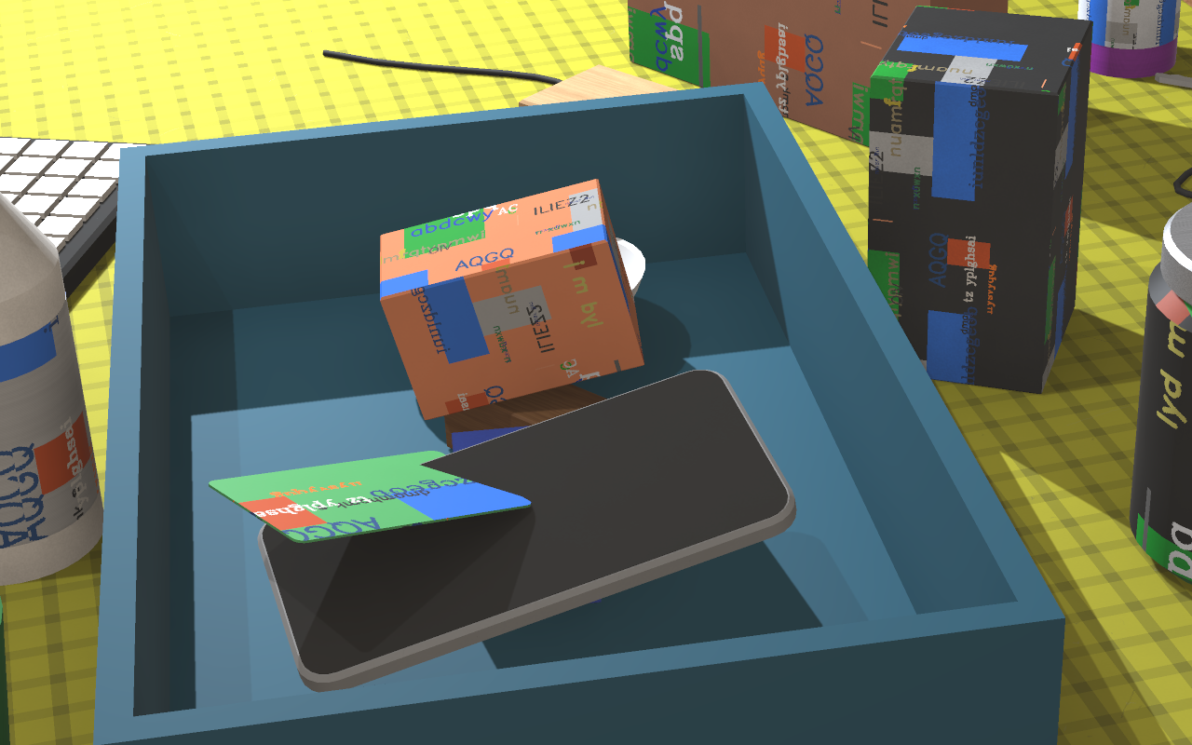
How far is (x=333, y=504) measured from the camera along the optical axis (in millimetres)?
714

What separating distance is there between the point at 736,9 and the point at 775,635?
533 mm

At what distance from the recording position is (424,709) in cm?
62.1

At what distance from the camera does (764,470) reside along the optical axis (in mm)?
731

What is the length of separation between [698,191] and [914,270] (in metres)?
0.127

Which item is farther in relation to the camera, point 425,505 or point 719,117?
point 719,117

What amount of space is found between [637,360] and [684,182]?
0.540 feet

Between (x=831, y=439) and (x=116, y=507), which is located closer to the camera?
(x=116, y=507)

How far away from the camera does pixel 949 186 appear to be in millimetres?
857

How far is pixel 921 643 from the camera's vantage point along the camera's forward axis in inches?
25.03

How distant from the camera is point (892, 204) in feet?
2.849

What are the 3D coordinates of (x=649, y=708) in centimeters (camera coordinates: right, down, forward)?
(1.4, 9.0, 63.2)

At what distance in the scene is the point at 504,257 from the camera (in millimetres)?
804

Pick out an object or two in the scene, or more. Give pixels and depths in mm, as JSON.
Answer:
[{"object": "box", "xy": [509, 300], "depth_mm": 808}, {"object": "phone", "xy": [547, 557], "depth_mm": 718}]

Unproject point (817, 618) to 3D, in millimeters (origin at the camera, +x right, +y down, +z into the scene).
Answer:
(72, 80, 765)

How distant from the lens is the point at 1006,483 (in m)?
0.835

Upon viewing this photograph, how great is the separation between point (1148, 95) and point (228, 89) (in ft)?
1.471

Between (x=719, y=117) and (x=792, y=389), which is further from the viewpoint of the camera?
(x=719, y=117)
